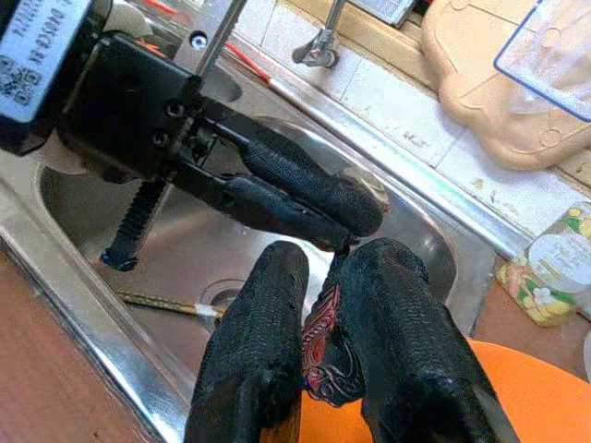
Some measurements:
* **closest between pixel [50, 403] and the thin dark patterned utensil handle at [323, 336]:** the thin dark patterned utensil handle at [323, 336]
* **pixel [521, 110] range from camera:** 0.445 m
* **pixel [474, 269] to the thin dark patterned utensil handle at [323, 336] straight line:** 0.378 m
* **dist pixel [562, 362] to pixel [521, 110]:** 0.284 m
